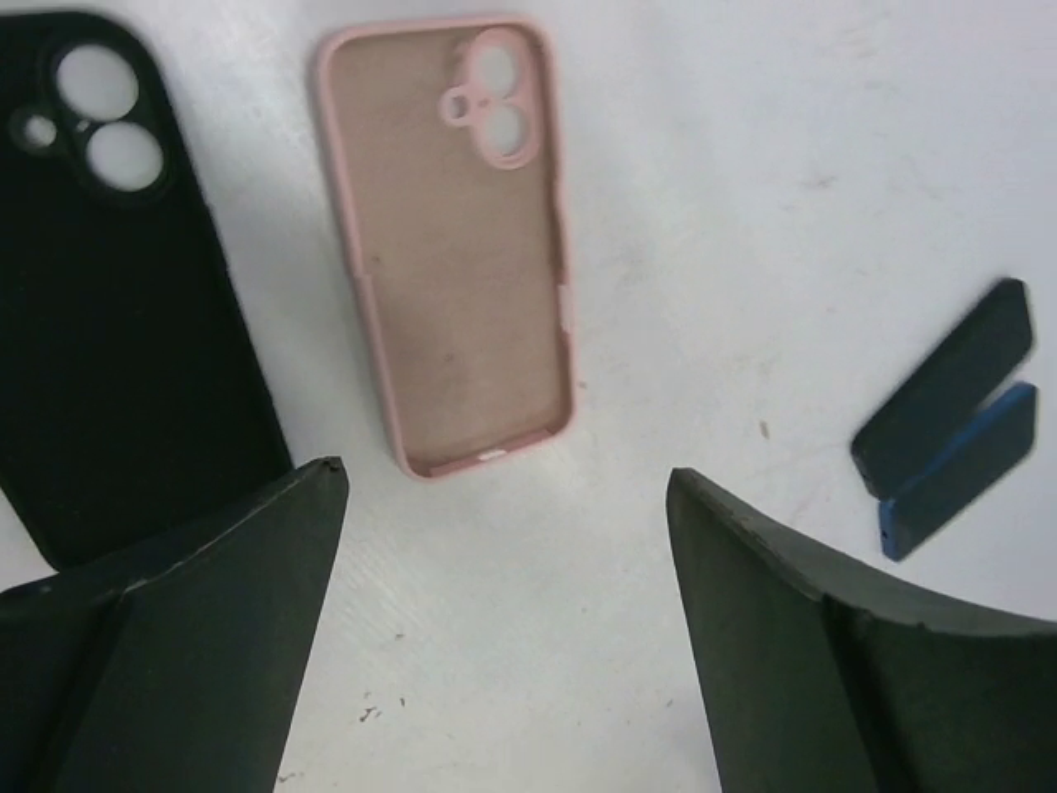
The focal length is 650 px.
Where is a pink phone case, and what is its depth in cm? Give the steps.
Position in the image: (450, 248)
Edges: (348, 259), (564, 228)
Apparent size = sqrt((564 - 348)^2 + (259 - 228)^2) = 218 px
True size: about 7.9 cm
Distance from the camera = focal length * true size / apparent size = 650 * 7.9 / 218 = 23.6 cm
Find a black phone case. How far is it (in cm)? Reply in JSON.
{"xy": [116, 281], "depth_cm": 18.0}
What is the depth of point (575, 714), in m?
0.360
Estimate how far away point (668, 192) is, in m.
0.257
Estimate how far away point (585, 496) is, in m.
0.300
